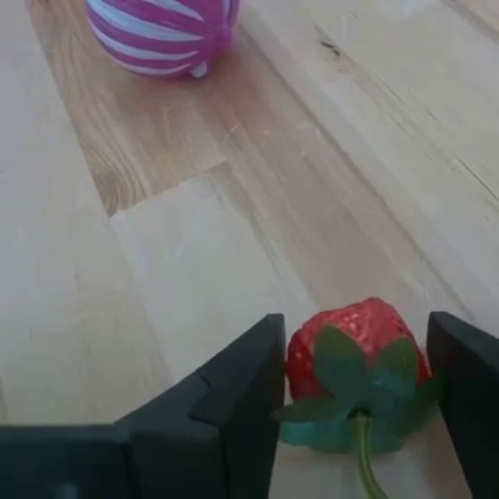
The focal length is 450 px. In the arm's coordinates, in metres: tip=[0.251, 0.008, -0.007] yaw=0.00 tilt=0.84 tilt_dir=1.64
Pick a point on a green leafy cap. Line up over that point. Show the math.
Green leafy cap: pixel (351, 363)
Where the gripper would land: (358, 330)
Gap right in the picture: about -0.002 m
Gap up in the picture: about -0.011 m
Picture right, in the arm's axes = (cos(yaw), sin(yaw)) = (cos(0.00), sin(0.00)) = (1.000, 0.000)
Picture up, in the arm's axes = (-sin(yaw), cos(yaw)) = (0.000, 1.000)
Move = gap right * picture right + gap up * picture up = -0.002 * (1.000, 0.000) + (-0.011) * (0.000, 1.000) = (-0.002, -0.011) m
Goal = tip + move = (0.251, 0.008) + (-0.002, -0.011) = (0.249, -0.003) m
Length of the move = sqrt((-0.002)^2 + (-0.011)^2) = 0.011 m
Lined up to begin with (within 0.02 m)? 0.011 < 0.02, so yes
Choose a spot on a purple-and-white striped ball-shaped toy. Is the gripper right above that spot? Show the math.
Purple-and-white striped ball-shaped toy: pixel (162, 35)
Where the gripper would land: (358, 330)
Gap right in the picture: about -0.060 m
Gap up in the picture: about 0.097 m
Picture right, in the arm's axes = (cos(yaw), sin(yaw)) = (cos(0.00), sin(0.00)) = (1.000, 0.000)
Picture up, in the arm's axes = (-sin(yaw), cos(yaw)) = (0.000, 1.000)
Move = gap right * picture right + gap up * picture up = -0.060 * (1.000, 0.000) + 0.097 * (0.000, 1.000) = (-0.060, 0.097) m
Goal = tip + move = (0.251, 0.008) + (-0.060, 0.097) = (0.191, 0.105) m
Length of the move = sqrt((-0.060)^2 + 0.097^2) = 0.114 m
Lined up (within 0.02 m)? 0.114 >= 0.02, so no
